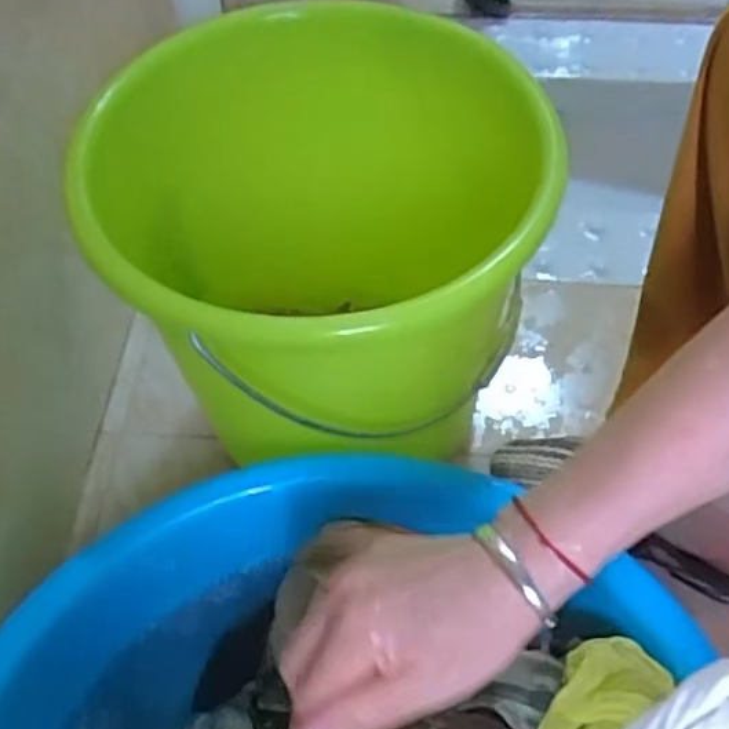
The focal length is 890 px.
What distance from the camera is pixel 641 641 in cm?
52.8

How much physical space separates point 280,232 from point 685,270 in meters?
0.36

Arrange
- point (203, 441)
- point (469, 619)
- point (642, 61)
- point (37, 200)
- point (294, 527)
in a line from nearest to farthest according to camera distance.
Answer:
point (469, 619)
point (294, 527)
point (37, 200)
point (203, 441)
point (642, 61)

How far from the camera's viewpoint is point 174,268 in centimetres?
75.5

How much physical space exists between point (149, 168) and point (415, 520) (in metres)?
0.32

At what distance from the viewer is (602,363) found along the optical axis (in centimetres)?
84.7

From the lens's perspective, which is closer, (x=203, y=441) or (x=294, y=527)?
(x=294, y=527)

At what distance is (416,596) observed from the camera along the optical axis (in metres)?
0.37

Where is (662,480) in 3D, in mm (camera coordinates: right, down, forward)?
(123, 48, 358)

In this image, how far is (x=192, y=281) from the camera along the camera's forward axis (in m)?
0.77

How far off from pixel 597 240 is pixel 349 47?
1.349ft

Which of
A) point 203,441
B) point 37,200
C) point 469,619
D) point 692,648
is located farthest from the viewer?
point 203,441

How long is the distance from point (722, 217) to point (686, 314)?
66mm

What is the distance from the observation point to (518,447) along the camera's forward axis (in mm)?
758

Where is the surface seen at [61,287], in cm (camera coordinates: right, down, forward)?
(-24.5, -6.1, 73.6)

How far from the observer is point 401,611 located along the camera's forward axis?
36.7 cm

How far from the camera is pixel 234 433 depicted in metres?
0.72

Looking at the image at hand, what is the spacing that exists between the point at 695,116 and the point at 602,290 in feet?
1.56

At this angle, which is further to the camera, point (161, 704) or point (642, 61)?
point (642, 61)

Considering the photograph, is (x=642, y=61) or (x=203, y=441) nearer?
(x=203, y=441)

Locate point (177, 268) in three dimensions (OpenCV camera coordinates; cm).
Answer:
(-15.6, -7.9, 75.6)

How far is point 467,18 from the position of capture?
1133mm

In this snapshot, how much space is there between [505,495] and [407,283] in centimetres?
25.7
